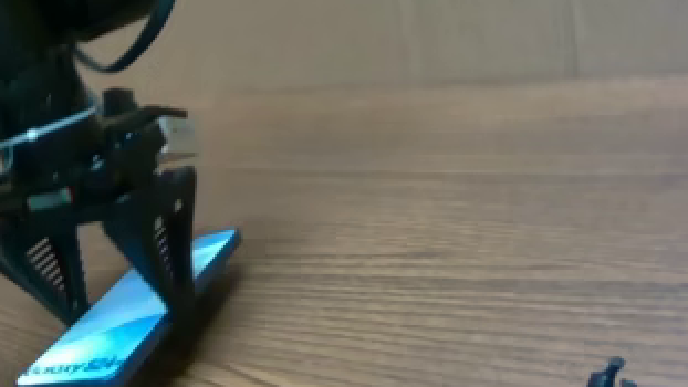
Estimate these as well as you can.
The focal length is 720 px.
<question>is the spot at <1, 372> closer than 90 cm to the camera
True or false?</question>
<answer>true</answer>
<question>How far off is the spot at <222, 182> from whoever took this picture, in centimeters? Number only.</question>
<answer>60.0</answer>
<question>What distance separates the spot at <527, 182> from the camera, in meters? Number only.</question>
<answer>0.498</answer>
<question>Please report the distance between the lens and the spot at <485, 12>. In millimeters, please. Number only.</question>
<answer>631</answer>
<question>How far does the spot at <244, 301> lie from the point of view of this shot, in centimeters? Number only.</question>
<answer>44.7</answer>
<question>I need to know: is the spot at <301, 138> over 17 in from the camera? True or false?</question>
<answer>true</answer>
